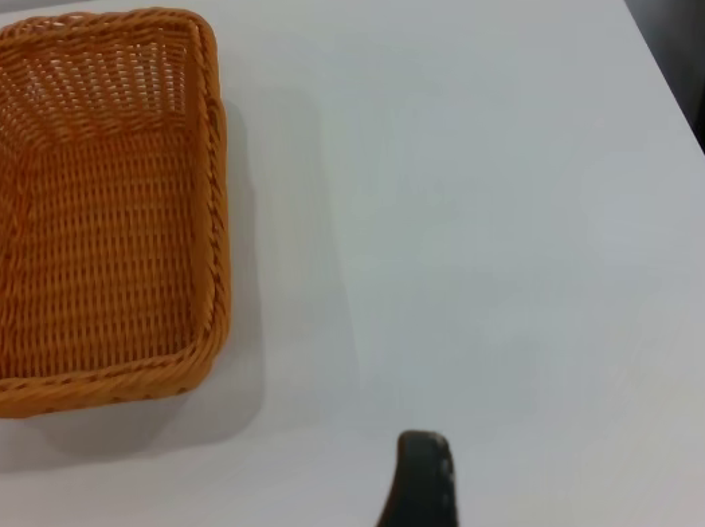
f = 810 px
The surface at (x=635, y=54) from the brown basket @ (x=70, y=205), distance?
1) 17.5in 2) 79.7in 3) 29.0in 4) 48.1in
=> 1)
I'd like the distance from the camera to the brown basket @ (x=70, y=205).
1) 11.6in 2) 47.0in 3) 23.3in
=> 3)
camera to the surface at (x=680, y=62) distance pls
1) 37.0in 2) 74.8in
=> 1)
How much more remote from the camera is the surface at (x=353, y=166) than the surface at (x=200, y=459)?
1) 1.0in 2) 0.5in 3) 4.6in 4) 2.2in
=> 3)
If you stretched a string from the surface at (x=200, y=459) straight to the surface at (x=680, y=62), how long would it be?
1) 14.7in 2) 3.8in 3) 7.5in 4) 29.0in
=> 4)
How far back from the lens is the surface at (x=635, y=54)?
1) 58.4in 2) 25.4in 3) 16.8in 4) 38.5in
=> 2)
